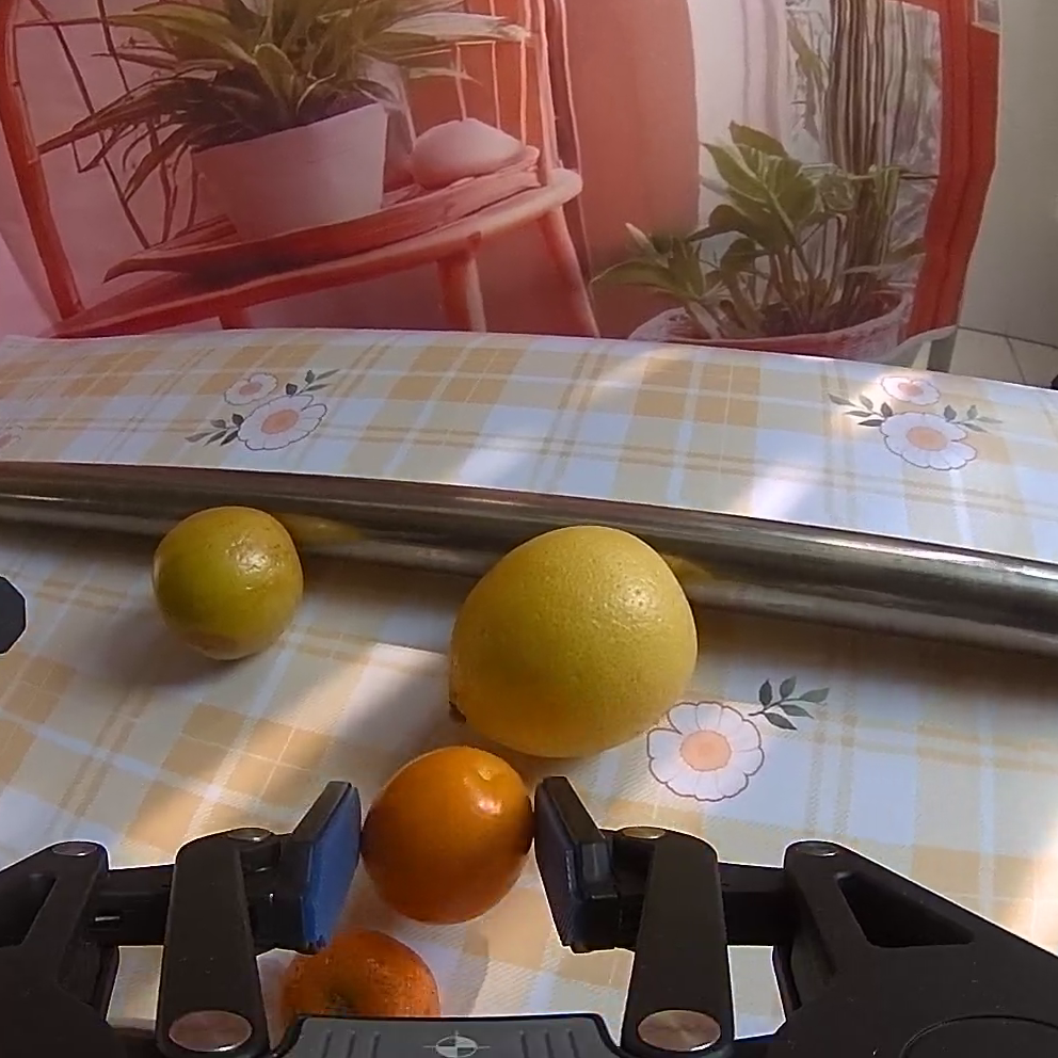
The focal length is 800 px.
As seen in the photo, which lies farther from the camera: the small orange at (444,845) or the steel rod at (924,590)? the steel rod
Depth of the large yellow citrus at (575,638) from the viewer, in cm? 17.4cm
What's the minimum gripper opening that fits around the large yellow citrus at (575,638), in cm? 5.8cm
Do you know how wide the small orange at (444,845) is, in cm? 2.8cm
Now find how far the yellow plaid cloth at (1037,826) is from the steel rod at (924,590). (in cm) 7.2cm
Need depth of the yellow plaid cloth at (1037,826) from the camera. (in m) 0.159m
